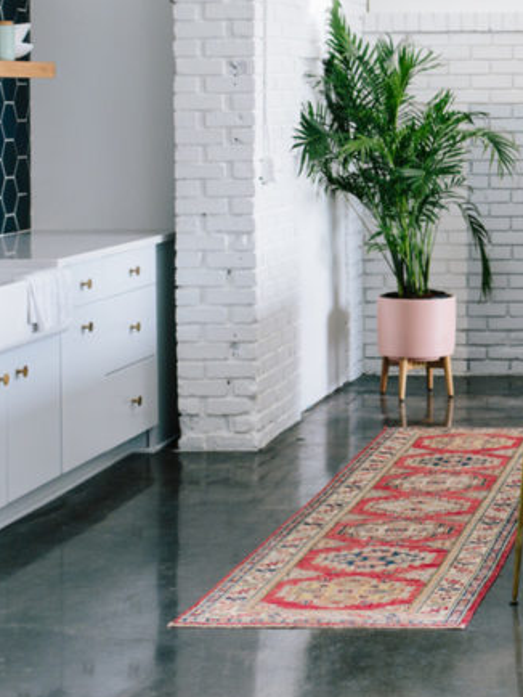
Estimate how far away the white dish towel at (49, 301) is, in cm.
618.0
